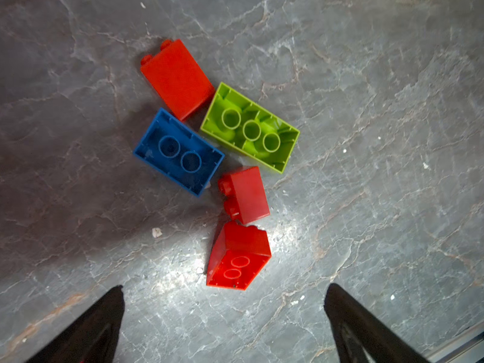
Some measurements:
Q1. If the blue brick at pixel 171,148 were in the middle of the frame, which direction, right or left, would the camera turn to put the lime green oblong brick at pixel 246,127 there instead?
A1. right

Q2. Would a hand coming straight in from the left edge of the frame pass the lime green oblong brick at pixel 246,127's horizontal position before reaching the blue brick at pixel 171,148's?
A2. no

